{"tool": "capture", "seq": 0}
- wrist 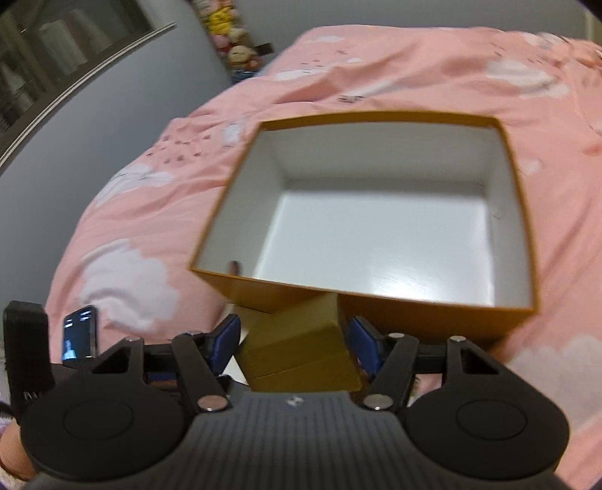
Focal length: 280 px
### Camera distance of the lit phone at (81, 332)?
9.5in

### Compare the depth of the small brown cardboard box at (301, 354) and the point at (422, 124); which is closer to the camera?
The small brown cardboard box at (301, 354)

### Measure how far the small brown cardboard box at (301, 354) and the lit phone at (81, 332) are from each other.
10.8in

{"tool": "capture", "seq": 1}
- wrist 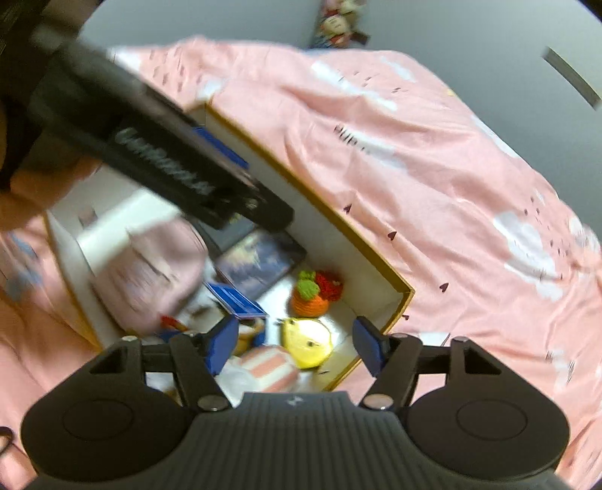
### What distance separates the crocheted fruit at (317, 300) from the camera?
11.1in

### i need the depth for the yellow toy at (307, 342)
10.6in

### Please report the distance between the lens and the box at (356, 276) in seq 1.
10.7in

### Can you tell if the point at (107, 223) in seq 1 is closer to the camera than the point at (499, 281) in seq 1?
Yes

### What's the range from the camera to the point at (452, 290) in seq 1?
13.2in

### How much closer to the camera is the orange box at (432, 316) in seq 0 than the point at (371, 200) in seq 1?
8.1in

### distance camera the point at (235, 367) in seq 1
8.4in

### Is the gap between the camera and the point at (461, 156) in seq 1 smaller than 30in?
Yes

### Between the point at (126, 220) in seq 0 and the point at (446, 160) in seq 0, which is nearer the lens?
The point at (446, 160) in seq 0

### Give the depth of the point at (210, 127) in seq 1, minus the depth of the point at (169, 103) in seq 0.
-42.9in

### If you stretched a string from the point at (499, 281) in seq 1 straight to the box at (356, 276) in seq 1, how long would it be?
11.3in

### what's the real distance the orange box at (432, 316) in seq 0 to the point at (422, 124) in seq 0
8.2in

